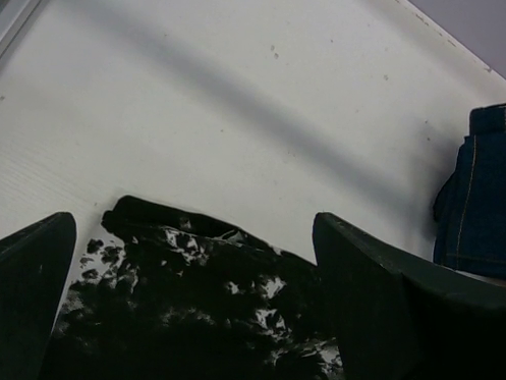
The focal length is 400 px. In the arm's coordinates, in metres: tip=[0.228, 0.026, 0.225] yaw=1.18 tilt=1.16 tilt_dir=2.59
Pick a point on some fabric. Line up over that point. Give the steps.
Fabric: pixel (483, 206)
Where the gripper would land: (114, 250)
Gap right in the image ≈ 0.390 m
Gap up in the image ≈ 0.051 m
Image right, in the arm's axes = (cos(yaw), sin(yaw)) = (cos(1.18), sin(1.18)) = (0.381, 0.925)
Image up, in the arm's axes = (-sin(yaw), cos(yaw)) = (-0.925, 0.381)
Move = gap right * image right + gap up * image up = 0.390 * (0.381, 0.925) + 0.051 * (-0.925, 0.381) = (0.101, 0.380) m
New position = tip + move = (0.228, 0.026) + (0.101, 0.380) = (0.329, 0.406) m
Distance to move = sqrt(0.101^2 + 0.380^2) = 0.393 m
Lined up to begin with (within 0.02 m)? 0.393 >= 0.02, so no
